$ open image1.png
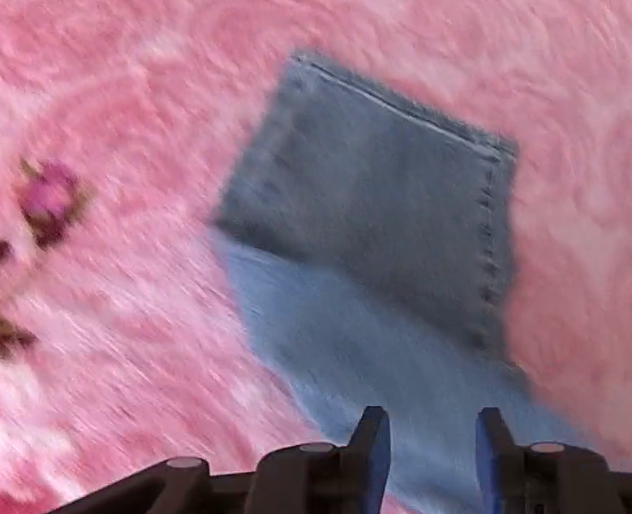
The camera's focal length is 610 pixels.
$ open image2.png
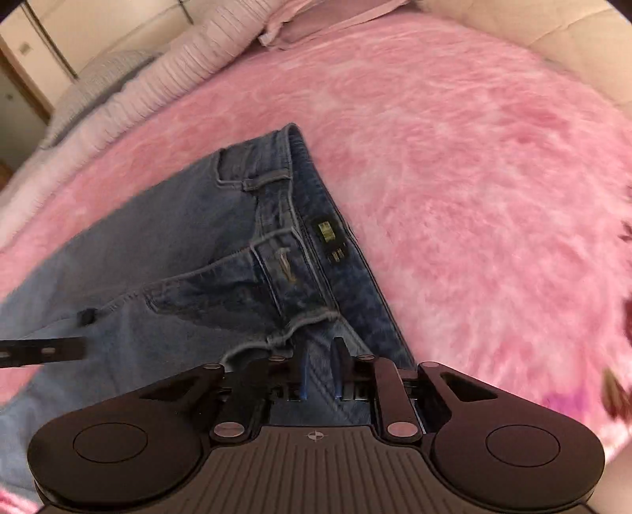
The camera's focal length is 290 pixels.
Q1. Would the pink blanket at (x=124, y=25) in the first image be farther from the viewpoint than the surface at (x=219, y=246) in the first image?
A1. yes

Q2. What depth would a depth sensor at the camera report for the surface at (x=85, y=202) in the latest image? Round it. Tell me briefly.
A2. The depth is 19 inches.

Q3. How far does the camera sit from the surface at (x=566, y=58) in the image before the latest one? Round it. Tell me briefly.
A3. Around 18 inches.

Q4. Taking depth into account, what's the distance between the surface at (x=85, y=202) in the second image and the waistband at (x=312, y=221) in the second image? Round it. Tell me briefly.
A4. That's roughly 22 inches.

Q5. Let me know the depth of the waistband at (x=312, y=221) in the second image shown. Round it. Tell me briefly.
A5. About 10 inches.

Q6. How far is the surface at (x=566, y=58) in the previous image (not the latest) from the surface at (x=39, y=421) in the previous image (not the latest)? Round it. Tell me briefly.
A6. I get 18 inches.

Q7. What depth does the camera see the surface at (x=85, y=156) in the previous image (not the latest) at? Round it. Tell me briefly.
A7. 12 inches or so.

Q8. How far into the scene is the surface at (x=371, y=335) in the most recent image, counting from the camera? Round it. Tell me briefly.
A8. It's 8 inches away.

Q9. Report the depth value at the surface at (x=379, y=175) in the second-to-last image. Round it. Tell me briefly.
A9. Maybe 14 inches.

